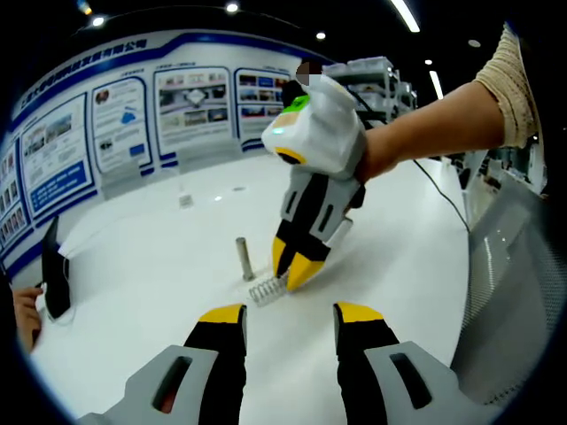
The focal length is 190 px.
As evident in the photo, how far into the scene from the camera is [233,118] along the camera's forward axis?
2007 mm

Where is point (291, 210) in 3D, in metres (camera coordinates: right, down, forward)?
(0.006, -0.007, 0.200)

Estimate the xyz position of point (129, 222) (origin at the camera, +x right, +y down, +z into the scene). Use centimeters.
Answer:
(-43.7, 1.5, 38.9)

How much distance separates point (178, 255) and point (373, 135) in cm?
32.4

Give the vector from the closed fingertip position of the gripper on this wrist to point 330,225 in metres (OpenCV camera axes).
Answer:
(0.036, -0.051, 0.049)

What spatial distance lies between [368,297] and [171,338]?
8.68 inches

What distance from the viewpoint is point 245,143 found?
7.382ft

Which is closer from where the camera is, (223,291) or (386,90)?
(223,291)

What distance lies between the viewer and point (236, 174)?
2.452 feet

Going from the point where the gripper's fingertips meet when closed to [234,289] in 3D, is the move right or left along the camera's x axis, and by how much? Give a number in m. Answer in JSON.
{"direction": "left", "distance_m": 0.066}

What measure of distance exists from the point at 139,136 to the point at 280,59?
7.039 ft

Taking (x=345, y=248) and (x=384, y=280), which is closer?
(x=384, y=280)

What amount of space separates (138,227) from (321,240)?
1.473ft

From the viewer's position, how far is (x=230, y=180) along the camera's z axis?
672mm

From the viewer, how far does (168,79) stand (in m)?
1.309

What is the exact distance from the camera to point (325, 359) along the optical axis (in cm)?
12.6

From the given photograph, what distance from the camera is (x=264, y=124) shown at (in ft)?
7.577

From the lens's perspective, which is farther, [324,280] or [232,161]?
[232,161]

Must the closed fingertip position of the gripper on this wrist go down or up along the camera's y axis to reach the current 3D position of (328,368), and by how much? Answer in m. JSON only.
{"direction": "down", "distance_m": 0.069}

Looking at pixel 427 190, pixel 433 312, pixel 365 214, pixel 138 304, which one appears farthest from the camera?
pixel 427 190

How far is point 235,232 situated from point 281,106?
2.595 m

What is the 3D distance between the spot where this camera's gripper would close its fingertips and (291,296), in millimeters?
88

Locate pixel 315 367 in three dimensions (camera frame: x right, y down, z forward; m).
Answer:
(0.025, 0.127, 0.121)

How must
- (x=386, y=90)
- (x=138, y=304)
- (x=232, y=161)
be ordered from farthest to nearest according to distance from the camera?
(x=386, y=90)
(x=232, y=161)
(x=138, y=304)

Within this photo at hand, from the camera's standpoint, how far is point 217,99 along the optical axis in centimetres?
178.5

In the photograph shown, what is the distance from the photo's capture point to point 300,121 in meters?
0.122

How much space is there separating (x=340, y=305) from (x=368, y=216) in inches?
11.59
